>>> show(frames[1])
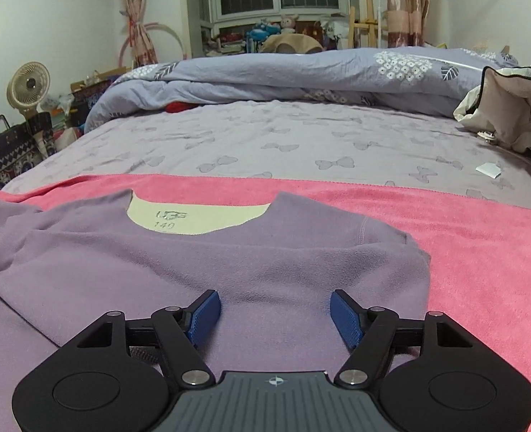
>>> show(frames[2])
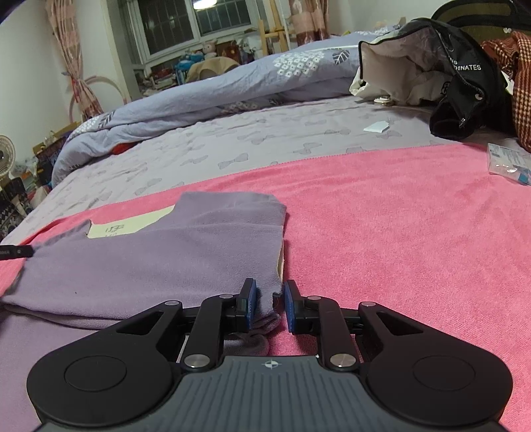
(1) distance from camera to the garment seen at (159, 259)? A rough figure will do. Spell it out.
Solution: one hundred seventy-one millimetres
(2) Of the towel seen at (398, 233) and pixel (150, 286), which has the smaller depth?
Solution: pixel (150, 286)
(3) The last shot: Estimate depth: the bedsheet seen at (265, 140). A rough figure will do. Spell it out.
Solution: four hundred sixty-seven millimetres
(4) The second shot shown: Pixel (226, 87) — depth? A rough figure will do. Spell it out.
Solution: seven hundred nineteen millimetres
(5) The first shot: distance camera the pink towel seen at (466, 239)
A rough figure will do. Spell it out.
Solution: one hundred ninety-eight millimetres
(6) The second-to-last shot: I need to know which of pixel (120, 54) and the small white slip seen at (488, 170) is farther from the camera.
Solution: pixel (120, 54)
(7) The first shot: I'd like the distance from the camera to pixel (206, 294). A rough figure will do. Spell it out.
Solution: one hundred thirty millimetres
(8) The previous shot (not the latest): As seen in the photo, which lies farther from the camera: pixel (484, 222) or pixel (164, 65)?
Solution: pixel (164, 65)
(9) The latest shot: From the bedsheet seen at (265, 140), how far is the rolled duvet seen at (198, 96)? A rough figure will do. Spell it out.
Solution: four hundred forty-three millimetres
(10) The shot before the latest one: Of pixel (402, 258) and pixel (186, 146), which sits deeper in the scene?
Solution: pixel (186, 146)
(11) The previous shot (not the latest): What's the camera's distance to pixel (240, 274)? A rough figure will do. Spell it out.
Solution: one hundred fifty-seven millimetres
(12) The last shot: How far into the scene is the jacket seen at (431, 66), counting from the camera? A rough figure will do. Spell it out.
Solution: four hundred forty-seven millimetres
